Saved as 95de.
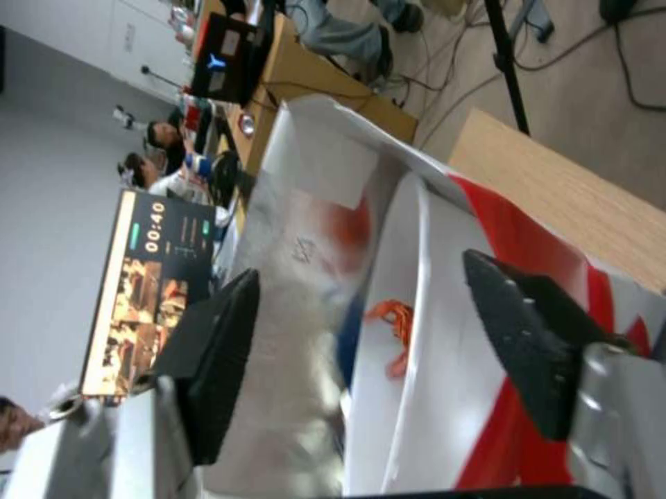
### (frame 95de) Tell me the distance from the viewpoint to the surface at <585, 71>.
1129 mm.

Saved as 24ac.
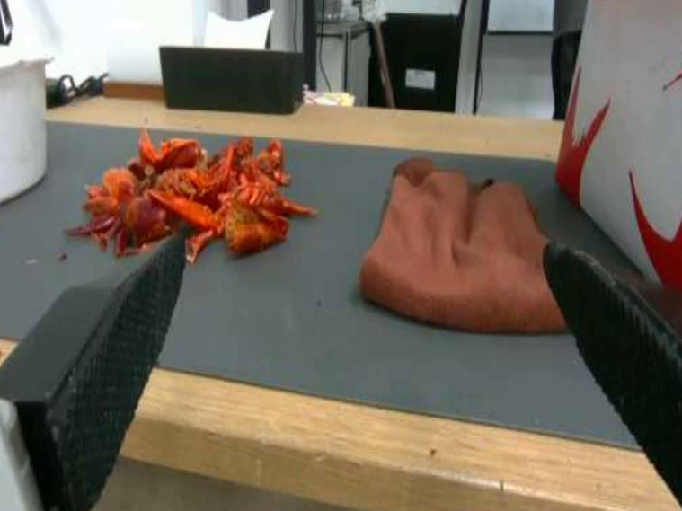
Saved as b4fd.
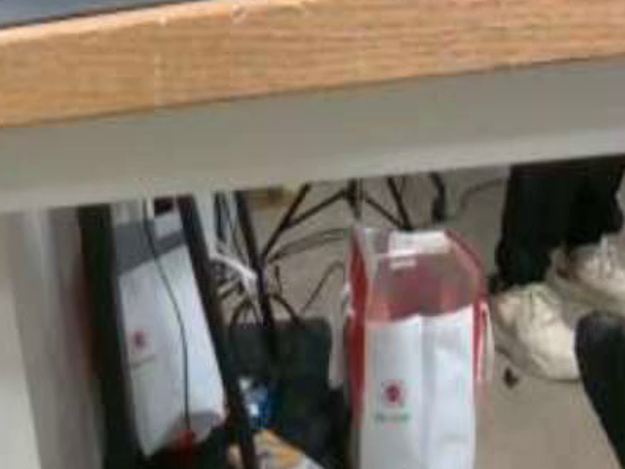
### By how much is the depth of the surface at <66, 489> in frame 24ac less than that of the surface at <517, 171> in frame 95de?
363 mm.

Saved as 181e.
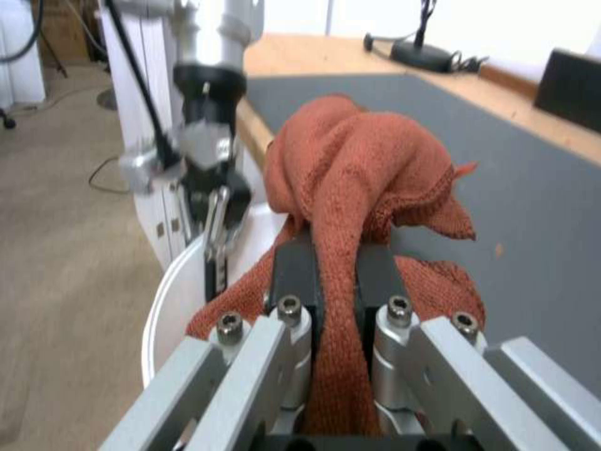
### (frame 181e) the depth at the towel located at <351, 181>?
120 mm.

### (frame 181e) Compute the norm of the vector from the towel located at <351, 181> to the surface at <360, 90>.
443 mm.

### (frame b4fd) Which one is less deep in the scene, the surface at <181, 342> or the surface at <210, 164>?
The surface at <210, 164>.

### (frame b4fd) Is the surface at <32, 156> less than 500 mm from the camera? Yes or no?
Yes.

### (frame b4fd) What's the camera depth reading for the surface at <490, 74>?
255 mm.

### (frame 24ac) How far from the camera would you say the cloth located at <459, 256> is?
298 mm.

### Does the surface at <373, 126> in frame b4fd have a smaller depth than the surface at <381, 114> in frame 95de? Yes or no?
Yes.

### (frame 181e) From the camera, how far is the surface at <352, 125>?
137 mm.

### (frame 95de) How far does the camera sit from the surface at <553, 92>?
1206 mm.

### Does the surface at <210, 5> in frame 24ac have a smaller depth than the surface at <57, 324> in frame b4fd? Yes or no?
Yes.

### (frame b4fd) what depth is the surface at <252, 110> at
257 mm.

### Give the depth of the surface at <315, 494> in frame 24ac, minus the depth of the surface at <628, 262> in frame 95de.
-128 mm.

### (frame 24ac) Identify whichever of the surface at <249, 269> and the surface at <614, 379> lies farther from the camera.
The surface at <249, 269>.

